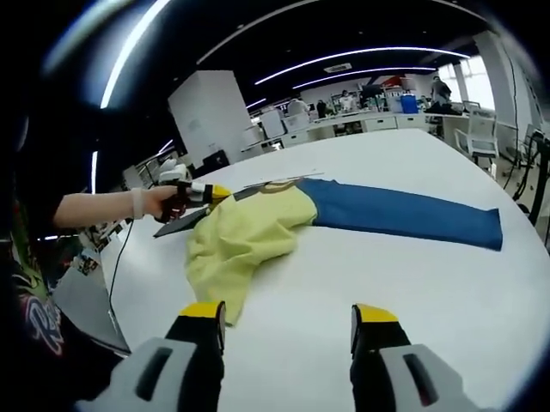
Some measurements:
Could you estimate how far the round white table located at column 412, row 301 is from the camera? roughly 4.8 in
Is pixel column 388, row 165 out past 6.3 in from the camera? yes
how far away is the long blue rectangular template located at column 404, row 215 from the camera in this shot roughly 8.7 in
